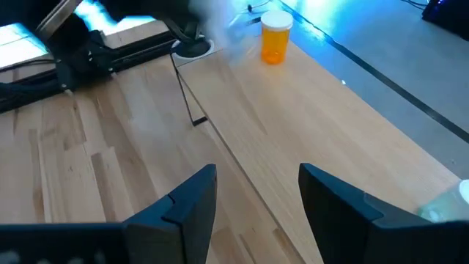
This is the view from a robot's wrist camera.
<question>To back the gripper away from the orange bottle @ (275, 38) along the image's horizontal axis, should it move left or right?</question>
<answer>left</answer>
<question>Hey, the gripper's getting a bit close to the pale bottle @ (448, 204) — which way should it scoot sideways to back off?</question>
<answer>left</answer>
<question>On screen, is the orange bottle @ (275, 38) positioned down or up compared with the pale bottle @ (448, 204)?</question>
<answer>up</answer>
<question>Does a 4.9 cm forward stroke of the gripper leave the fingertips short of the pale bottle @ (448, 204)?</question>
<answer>Yes</answer>
